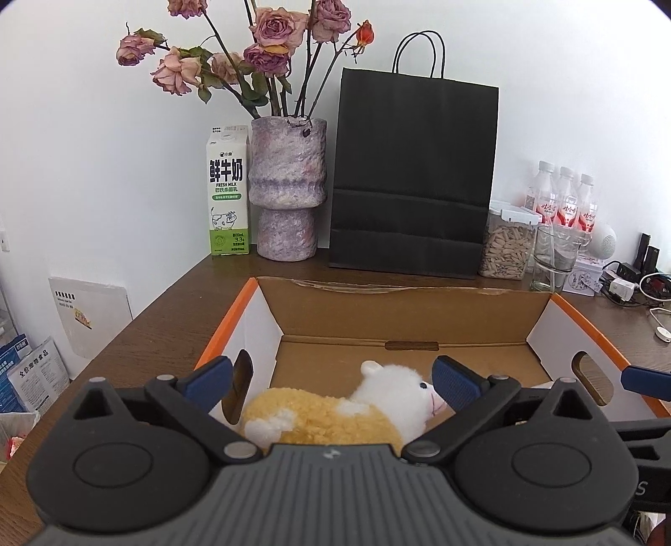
In the comparison between the point at [478, 300] and the point at [119, 275], the closer to the camera is the point at [478, 300].
The distance between the lens and the point at [456, 121] is 41.3cm.
The estimated depth of the point at [283, 161] from the camera is 45.3cm.
